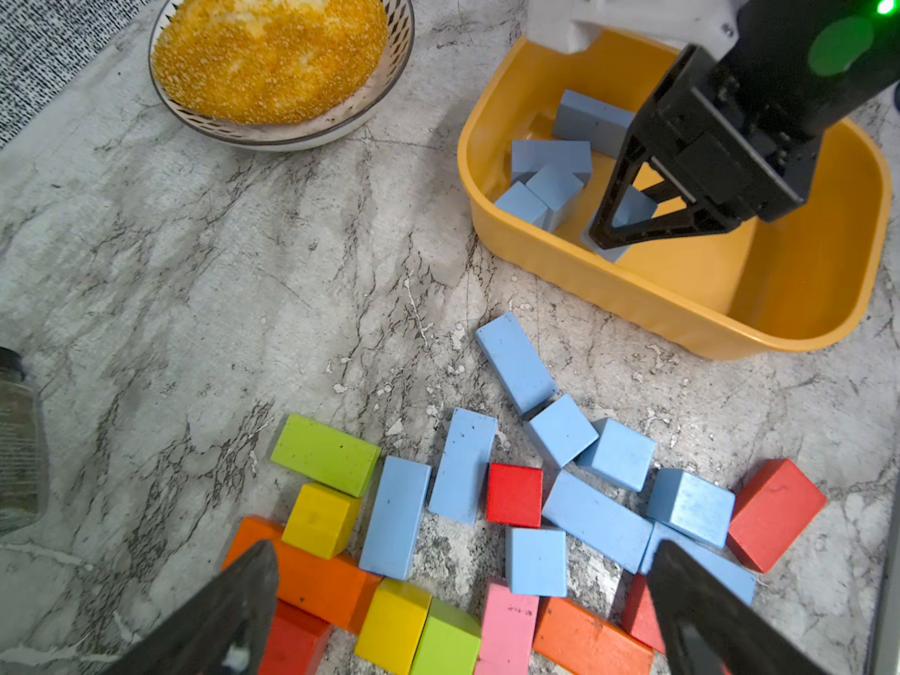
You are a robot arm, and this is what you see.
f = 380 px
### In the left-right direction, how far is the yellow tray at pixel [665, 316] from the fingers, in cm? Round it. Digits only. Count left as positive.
-12

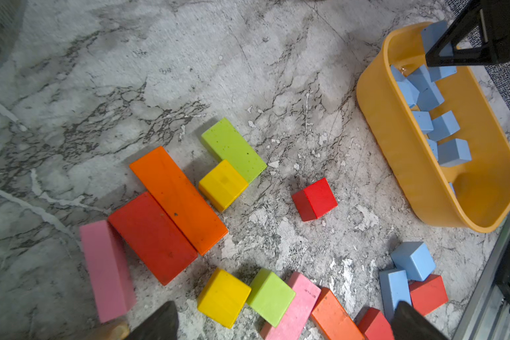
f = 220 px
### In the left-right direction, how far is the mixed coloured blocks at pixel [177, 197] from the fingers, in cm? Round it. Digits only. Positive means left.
+8

